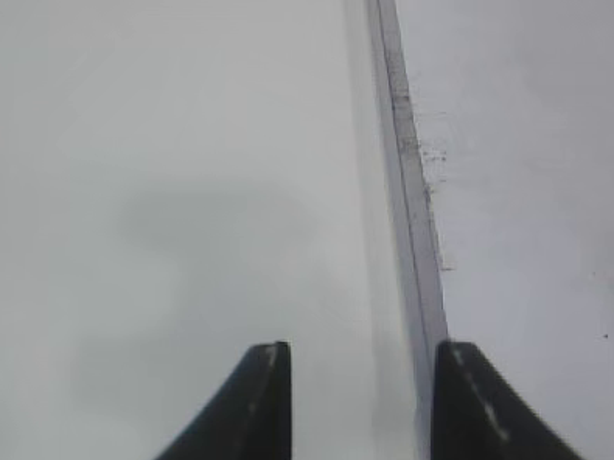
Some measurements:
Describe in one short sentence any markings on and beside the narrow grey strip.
There are small dark scuffs and specks along the strip and on the pale area to its right.

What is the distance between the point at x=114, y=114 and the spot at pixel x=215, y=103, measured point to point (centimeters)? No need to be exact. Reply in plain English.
The point at x=114, y=114 and the spot at pixel x=215, y=103 are 6 centimeters apart.

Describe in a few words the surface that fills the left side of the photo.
smooth, plain whitish surface

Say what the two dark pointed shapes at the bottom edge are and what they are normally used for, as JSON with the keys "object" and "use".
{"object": "gripper fingers", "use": "grasping and holding objects"}

